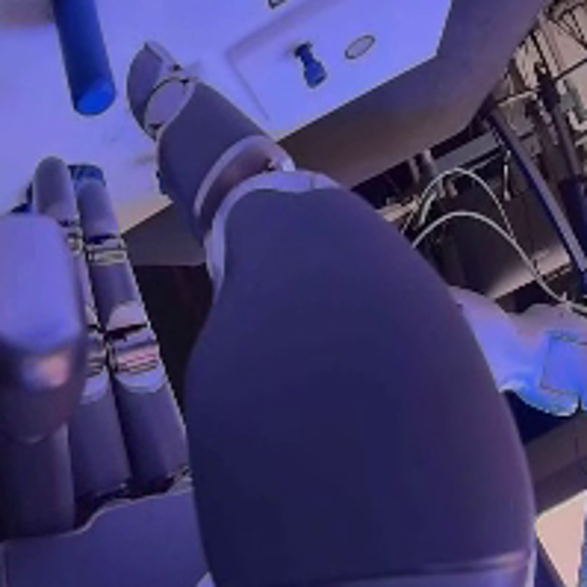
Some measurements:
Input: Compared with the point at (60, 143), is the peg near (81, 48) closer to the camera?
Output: Yes.
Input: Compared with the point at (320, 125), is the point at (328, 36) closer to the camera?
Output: Yes.
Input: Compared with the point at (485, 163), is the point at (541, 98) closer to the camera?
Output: Yes.
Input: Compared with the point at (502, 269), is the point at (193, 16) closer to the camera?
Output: Yes.
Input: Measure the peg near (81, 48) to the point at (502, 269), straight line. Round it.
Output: 165 centimeters.
